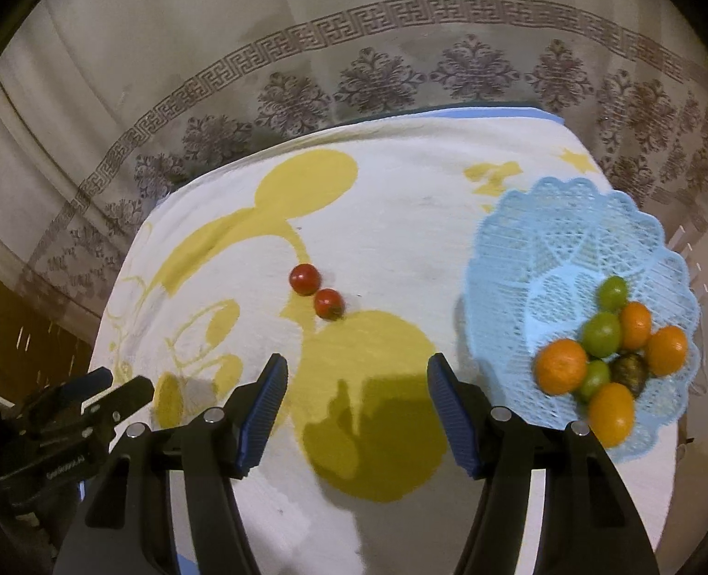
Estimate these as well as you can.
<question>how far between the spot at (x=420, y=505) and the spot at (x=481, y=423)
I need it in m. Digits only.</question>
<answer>0.144</answer>
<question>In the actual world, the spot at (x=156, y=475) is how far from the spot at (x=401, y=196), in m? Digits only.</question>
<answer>0.299</answer>
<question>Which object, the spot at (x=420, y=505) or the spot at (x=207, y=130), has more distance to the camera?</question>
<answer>spot at (x=207, y=130)</answer>
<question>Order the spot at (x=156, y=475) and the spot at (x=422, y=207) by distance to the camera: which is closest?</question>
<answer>spot at (x=156, y=475)</answer>
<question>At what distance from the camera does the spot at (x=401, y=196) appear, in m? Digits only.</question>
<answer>0.288</answer>
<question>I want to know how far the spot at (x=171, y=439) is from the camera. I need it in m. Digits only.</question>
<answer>0.065</answer>
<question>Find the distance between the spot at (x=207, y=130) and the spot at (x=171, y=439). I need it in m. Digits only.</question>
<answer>0.544</answer>
